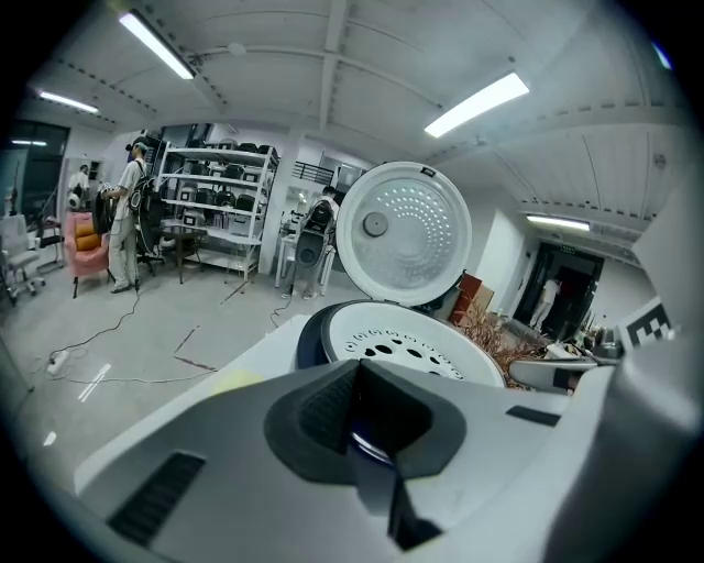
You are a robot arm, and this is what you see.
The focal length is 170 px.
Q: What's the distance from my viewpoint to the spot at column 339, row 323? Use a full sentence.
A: In this image, the depth of the spot at column 339, row 323 is roughly 18.2 cm.
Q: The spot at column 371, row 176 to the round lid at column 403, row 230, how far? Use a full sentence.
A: Taking depth into account, the spot at column 371, row 176 and the round lid at column 403, row 230 are 11.0 cm apart.
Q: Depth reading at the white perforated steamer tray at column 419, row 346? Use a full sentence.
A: The estimated depth of the white perforated steamer tray at column 419, row 346 from the camera is 22.3 cm.
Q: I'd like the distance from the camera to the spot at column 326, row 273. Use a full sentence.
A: In this image, the depth of the spot at column 326, row 273 is roughly 251.5 cm.
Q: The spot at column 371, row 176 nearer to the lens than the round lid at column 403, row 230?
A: Yes.
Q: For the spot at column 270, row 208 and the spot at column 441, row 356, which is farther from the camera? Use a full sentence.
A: As for the spot at column 270, row 208 and the spot at column 441, row 356, the farther away is the spot at column 270, row 208.
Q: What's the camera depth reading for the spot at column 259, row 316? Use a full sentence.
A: From the viewpoint of this photo, the spot at column 259, row 316 is 165.2 cm away.
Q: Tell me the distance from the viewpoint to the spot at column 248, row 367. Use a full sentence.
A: The estimated depth of the spot at column 248, row 367 from the camera is 28.7 cm.
